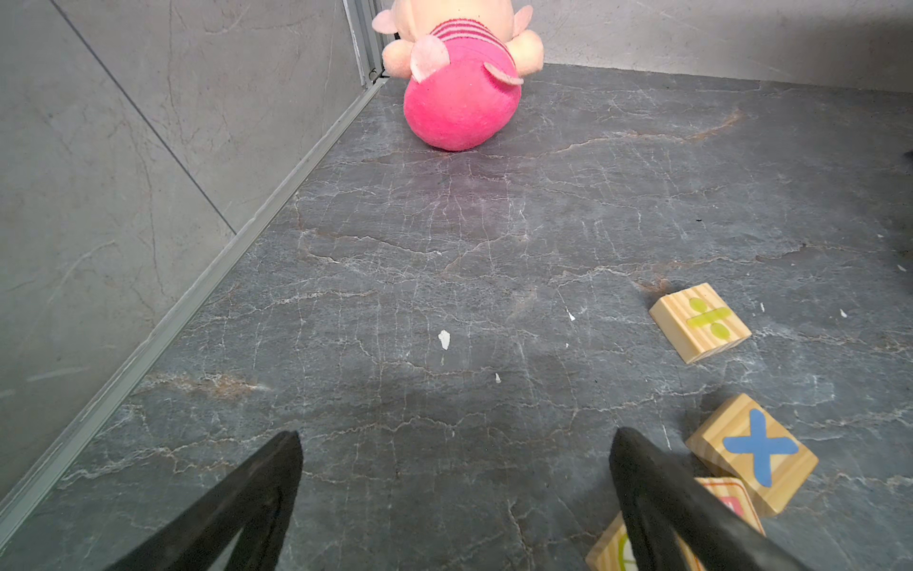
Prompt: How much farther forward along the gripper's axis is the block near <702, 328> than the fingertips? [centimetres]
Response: Looks like 6.5 cm.

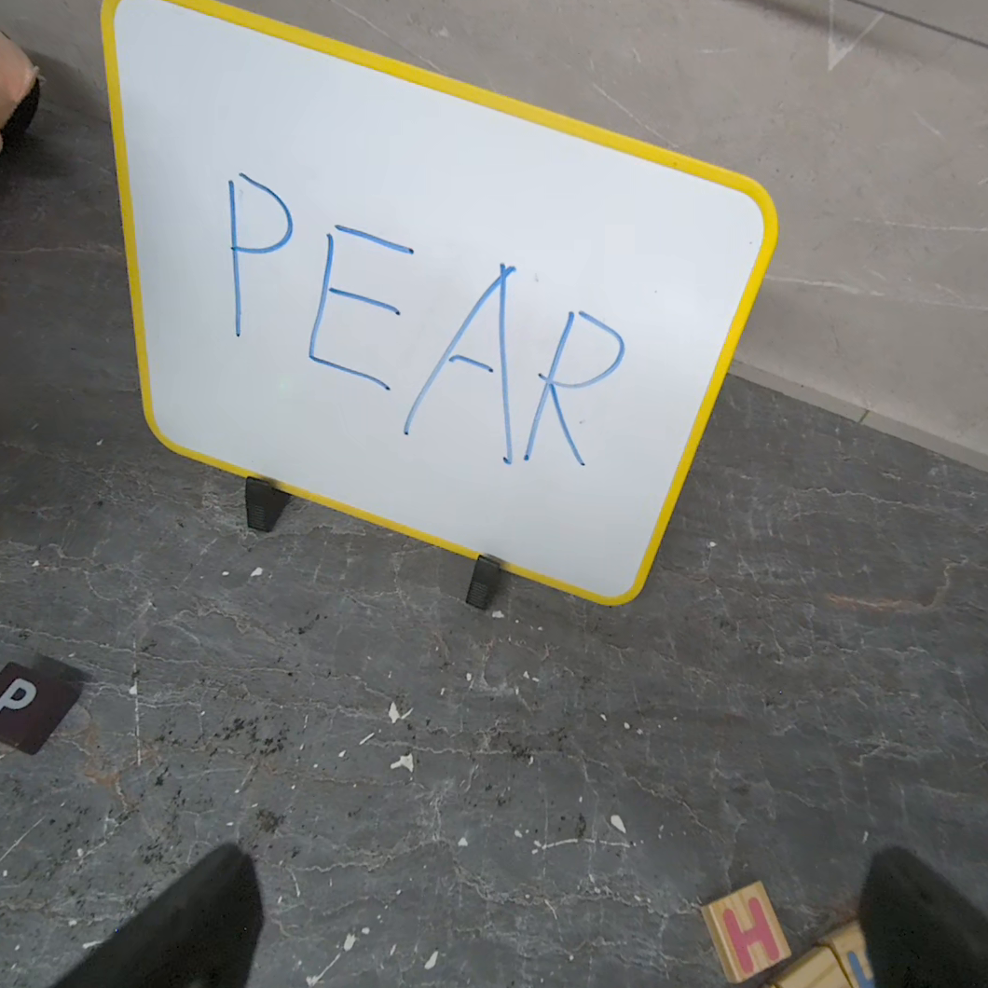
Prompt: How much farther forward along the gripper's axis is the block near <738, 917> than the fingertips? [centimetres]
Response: Looks like 12.1 cm.

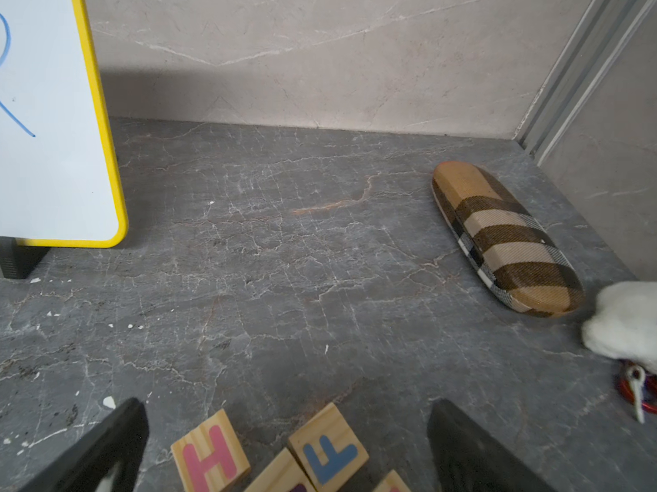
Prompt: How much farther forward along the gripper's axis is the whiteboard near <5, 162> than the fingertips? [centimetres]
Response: Looks like 14.1 cm.

